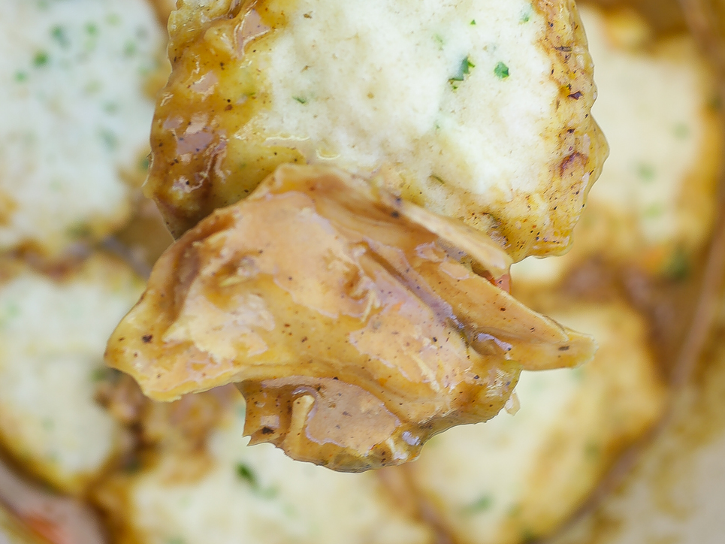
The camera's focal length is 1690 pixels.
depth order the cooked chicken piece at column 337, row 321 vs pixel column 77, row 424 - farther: pixel column 77, row 424
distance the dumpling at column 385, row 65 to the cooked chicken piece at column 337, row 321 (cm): 4.8
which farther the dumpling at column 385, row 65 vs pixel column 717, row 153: pixel column 717, row 153
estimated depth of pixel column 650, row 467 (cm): 44.4
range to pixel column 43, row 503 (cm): 40.2
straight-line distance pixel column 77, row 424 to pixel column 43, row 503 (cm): 2.4
